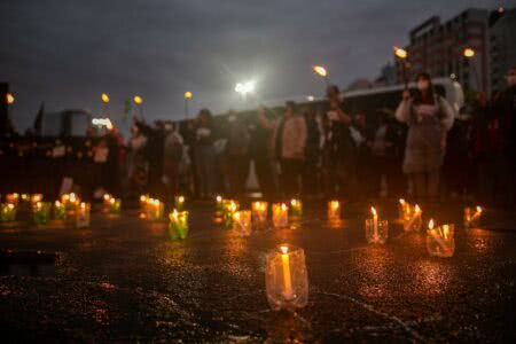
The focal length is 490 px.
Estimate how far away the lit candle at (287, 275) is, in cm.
233.8
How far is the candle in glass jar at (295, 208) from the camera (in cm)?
743.8
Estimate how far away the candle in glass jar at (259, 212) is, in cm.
615.6
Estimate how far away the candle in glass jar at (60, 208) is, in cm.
741.0
